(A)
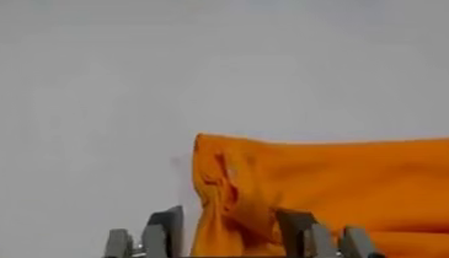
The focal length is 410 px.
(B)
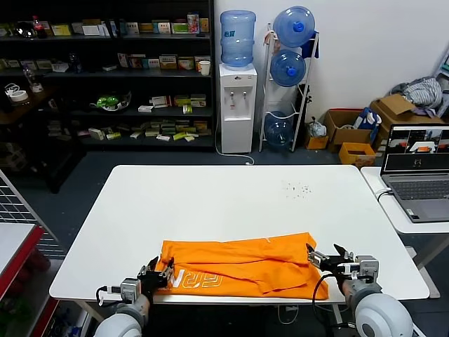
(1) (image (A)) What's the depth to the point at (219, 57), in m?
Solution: ~0.384m
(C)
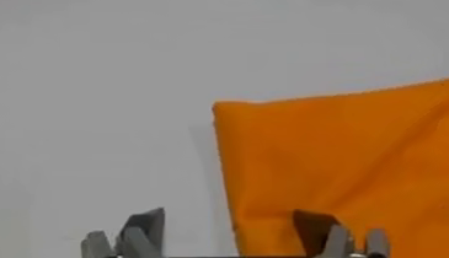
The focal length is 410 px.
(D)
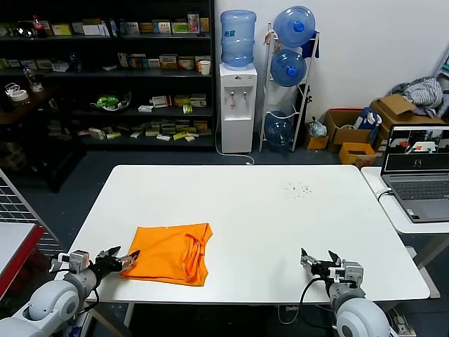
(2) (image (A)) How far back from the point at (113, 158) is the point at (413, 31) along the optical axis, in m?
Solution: ~0.207m
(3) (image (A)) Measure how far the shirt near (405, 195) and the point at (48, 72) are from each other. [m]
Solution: ~0.294m
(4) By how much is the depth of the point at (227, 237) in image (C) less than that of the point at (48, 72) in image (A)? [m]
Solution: 0.119m
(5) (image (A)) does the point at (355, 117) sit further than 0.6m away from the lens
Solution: No
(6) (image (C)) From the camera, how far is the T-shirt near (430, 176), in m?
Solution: ~0.259m
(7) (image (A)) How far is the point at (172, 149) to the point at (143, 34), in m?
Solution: ~0.190m
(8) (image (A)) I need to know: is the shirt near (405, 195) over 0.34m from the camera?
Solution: No
